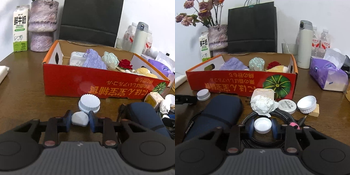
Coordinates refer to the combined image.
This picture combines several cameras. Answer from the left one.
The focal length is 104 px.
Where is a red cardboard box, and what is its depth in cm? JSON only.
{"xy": [75, 80], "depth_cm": 17.6}
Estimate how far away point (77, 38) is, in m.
0.409
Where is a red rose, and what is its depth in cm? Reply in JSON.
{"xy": [125, 64], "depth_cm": 34.9}
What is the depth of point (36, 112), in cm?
16.3
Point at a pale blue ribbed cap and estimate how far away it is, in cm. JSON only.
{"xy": [89, 104], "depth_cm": 17.6}
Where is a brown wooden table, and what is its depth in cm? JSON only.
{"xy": [23, 80], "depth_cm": 22.9}
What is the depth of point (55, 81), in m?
0.175
